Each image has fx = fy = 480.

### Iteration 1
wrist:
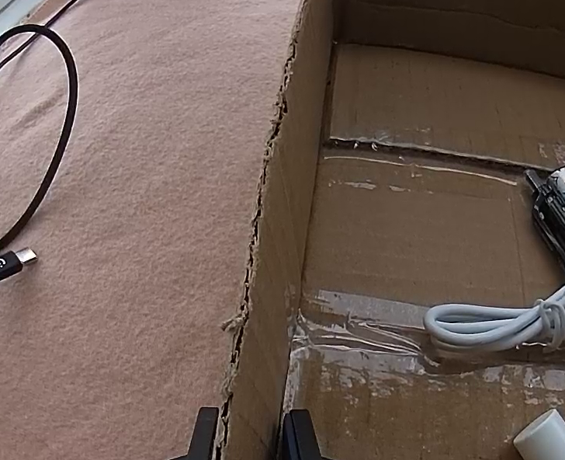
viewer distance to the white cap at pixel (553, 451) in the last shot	10.3 cm
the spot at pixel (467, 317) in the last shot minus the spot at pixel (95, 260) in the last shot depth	-3.7 cm

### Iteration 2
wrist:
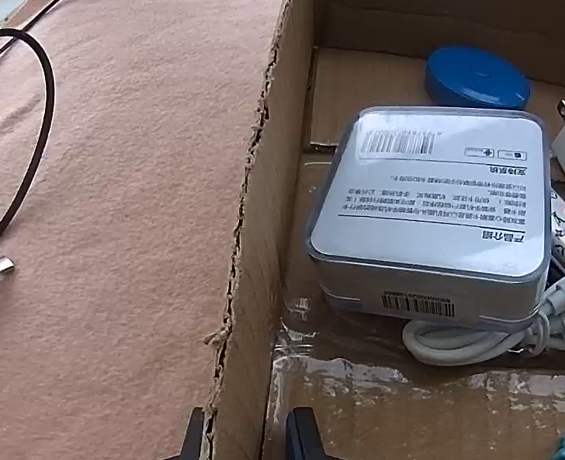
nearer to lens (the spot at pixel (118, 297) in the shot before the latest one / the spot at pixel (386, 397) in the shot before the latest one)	The spot at pixel (386, 397) in the shot before the latest one
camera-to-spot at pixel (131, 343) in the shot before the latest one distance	15.5 cm
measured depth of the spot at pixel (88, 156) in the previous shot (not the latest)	20.9 cm
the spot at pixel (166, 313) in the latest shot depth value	15.8 cm
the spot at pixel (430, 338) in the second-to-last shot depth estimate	14.3 cm
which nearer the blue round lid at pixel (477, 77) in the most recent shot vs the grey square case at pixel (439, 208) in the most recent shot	The grey square case
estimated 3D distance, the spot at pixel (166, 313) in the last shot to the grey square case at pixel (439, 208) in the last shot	9.4 cm
